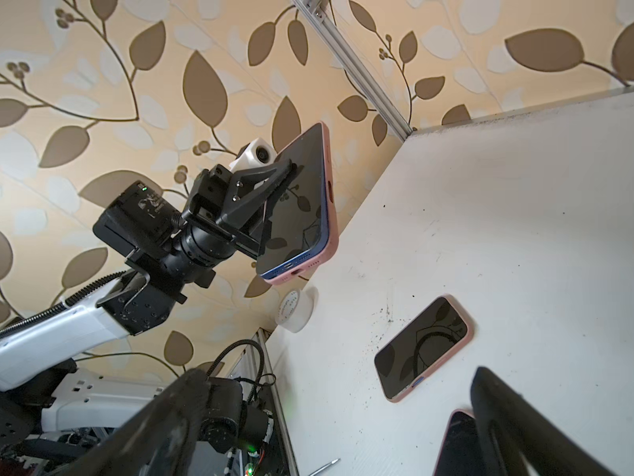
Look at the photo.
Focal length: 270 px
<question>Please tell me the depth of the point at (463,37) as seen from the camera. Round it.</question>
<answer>The point at (463,37) sits about 0.47 metres away.</answer>
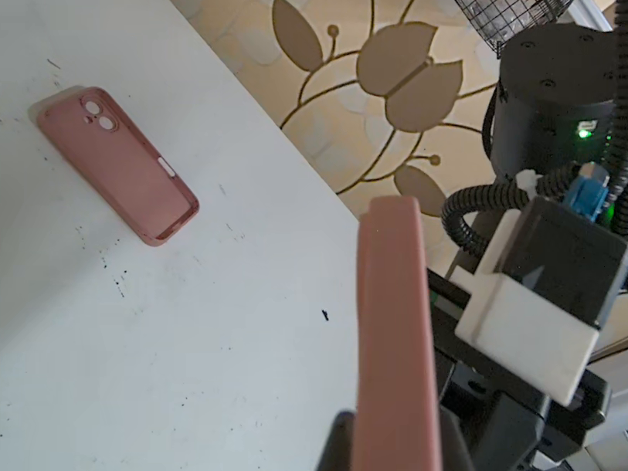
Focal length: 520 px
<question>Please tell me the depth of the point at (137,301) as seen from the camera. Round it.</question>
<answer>The point at (137,301) sits about 0.47 metres away.</answer>
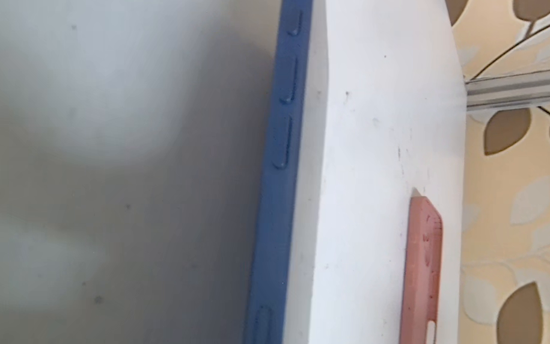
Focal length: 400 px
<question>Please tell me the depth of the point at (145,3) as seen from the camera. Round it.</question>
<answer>The point at (145,3) sits about 0.10 metres away.</answer>
